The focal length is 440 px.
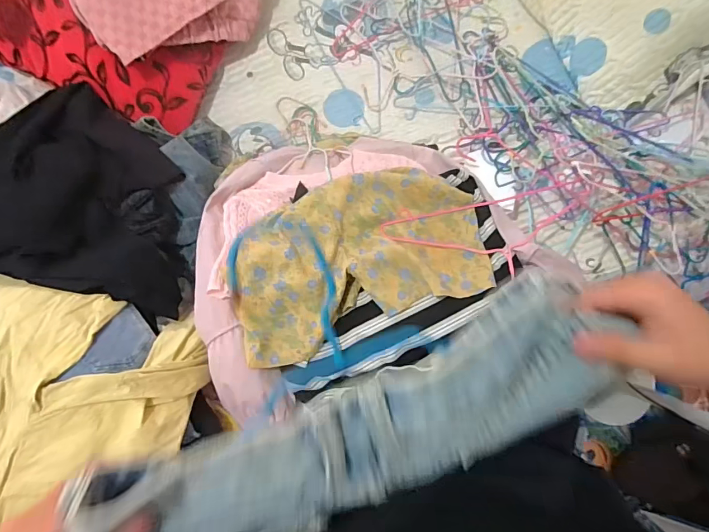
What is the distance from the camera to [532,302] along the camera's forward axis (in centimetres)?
25.0

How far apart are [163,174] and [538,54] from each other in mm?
843

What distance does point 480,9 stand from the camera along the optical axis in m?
0.99

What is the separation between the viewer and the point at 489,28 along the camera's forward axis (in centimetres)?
97.9

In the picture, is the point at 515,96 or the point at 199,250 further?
the point at 515,96

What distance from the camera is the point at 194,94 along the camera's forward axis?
2.999 feet

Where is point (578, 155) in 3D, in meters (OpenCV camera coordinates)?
(0.443, -0.220, 0.862)

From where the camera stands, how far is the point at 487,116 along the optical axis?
96.4cm

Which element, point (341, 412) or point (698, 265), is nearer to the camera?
point (341, 412)

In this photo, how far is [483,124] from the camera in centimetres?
96.3

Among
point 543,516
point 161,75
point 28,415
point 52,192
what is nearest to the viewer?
point 543,516

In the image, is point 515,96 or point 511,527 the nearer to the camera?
point 511,527

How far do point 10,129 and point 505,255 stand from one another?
91.7cm

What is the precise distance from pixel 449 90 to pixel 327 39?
0.30m

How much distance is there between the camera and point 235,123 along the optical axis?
96.8cm

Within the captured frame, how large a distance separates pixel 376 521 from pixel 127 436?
1.481ft

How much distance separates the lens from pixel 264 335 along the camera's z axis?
759 mm

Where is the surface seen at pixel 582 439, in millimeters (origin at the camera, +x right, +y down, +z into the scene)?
(192, 146, 366)

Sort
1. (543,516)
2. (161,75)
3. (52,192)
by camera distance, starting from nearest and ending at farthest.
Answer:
(543,516) < (52,192) < (161,75)

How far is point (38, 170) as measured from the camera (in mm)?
739

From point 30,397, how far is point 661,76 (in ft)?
4.12

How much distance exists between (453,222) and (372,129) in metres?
0.31

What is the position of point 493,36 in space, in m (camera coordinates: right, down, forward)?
(0.311, -0.516, 0.977)
